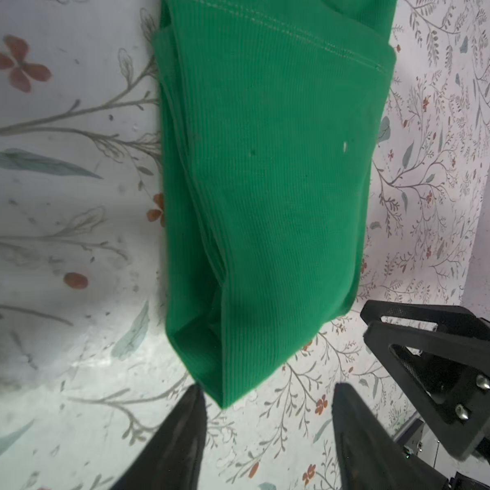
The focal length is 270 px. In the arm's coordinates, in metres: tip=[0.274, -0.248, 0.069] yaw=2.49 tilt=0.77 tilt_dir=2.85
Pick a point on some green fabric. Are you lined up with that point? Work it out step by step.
Green fabric: at (275, 72)
Where the gripper would land if it went straight down: (220, 357)
Error right in the picture ≈ 0.037 m
Error up in the picture ≈ 0.113 m
Picture right, in the arm's axes = (cos(yaw), sin(yaw)) = (cos(2.49), sin(2.49)) = (-0.795, 0.606)
Picture up, in the arm's axes = (-sin(yaw), cos(yaw)) = (-0.606, -0.795)
Move = error right × picture right + error up × picture up = 0.037 × (-0.795, 0.606) + 0.113 × (-0.606, -0.795) = (-0.098, -0.067) m
New position = tip + move = (0.274, -0.248) + (-0.098, -0.067) = (0.176, -0.315) m
Distance to move = √((-0.098)² + (-0.067)²) = 0.119 m
Lined up (within 0.02 m)? 0.119 ≥ 0.02, so no
